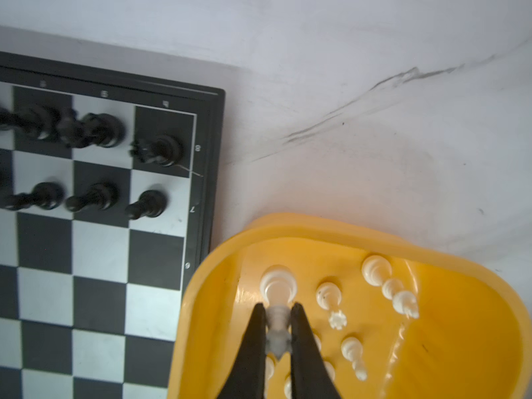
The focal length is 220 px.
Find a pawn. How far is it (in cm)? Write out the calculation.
Location: (150, 205)
Opposite edges: (126, 207), (166, 201)
Span in the image = sqrt((166 - 126)^2 + (207 - 201)^2) = 40 px
Real span: about 2.2 cm
Depth = focal length * real span / span in the image = 220 * 2.2 / 40 = 12.1 cm
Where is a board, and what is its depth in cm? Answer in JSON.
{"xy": [76, 283], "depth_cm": 14.7}
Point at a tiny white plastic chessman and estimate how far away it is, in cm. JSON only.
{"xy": [327, 294], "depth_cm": 15.5}
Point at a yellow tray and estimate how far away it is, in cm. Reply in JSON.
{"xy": [462, 352], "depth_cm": 12.9}
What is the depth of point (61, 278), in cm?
14.6
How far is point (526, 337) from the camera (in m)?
0.100
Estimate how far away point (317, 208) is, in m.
0.159
